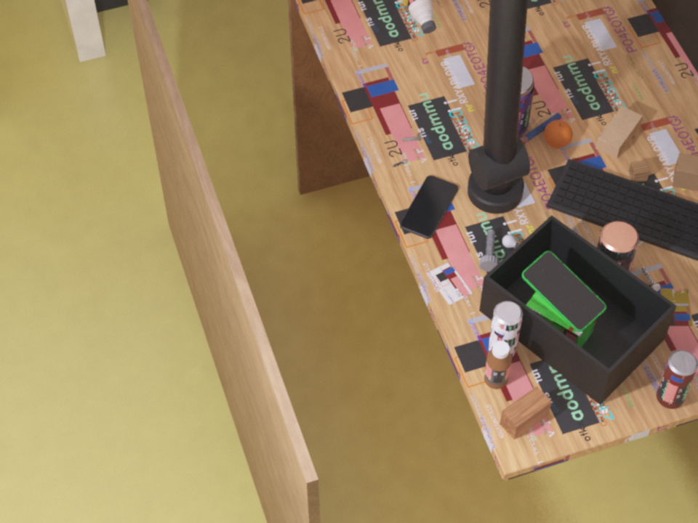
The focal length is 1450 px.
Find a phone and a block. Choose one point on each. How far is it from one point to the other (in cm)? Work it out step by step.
Phone: at (429, 207), depth ≈ 294.9 cm
Block: at (525, 412), depth ≈ 263.4 cm
Difference across the image ≈ 41.8 cm
Depth difference = 294.9 - 263.4 = 31.5 cm
Straight-line distance = √(difference across the image² + depth difference²) = √(41.8² + 31.5²) = 52.3 cm
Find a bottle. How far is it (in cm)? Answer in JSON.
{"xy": [422, 14], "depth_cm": 298.3}
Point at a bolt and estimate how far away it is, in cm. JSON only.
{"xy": [489, 256], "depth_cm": 284.5}
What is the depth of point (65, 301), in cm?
373.7
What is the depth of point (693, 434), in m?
3.52
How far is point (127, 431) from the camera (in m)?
3.53
